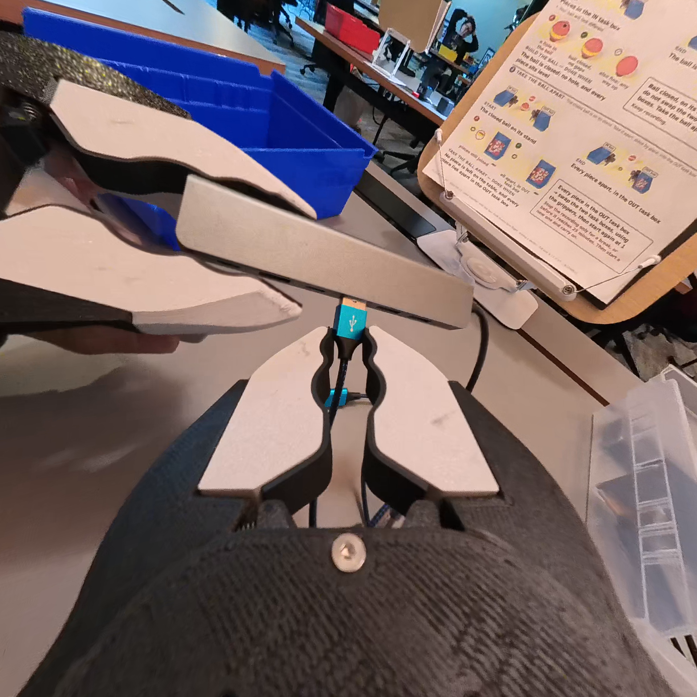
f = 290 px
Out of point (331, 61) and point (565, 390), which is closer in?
Point (565, 390)
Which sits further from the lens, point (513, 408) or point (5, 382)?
Point (513, 408)
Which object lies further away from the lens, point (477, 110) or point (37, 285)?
Point (477, 110)
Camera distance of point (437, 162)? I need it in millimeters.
388 mm
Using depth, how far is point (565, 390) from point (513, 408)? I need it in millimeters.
130 mm
